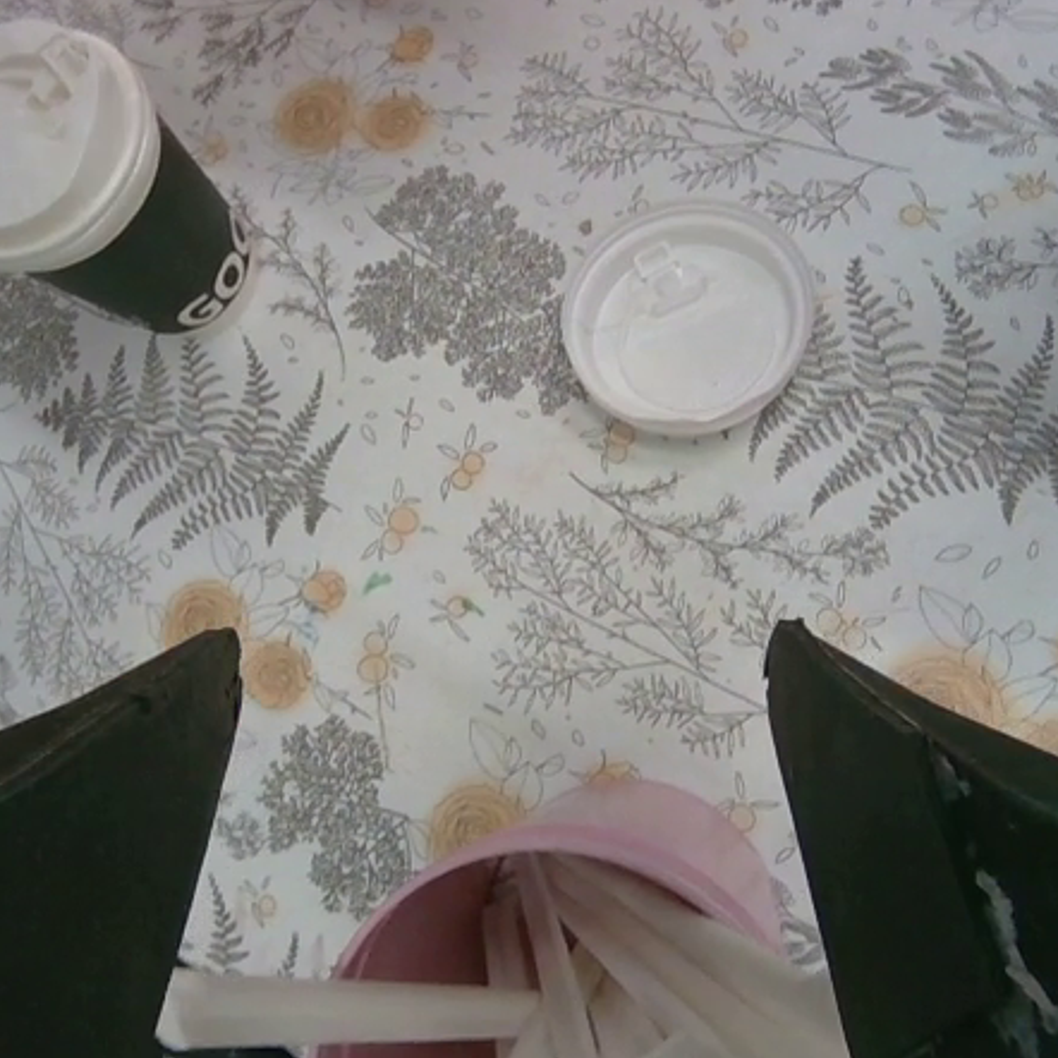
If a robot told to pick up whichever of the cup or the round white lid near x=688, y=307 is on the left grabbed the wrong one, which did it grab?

the round white lid

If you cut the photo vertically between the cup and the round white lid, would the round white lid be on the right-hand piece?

yes

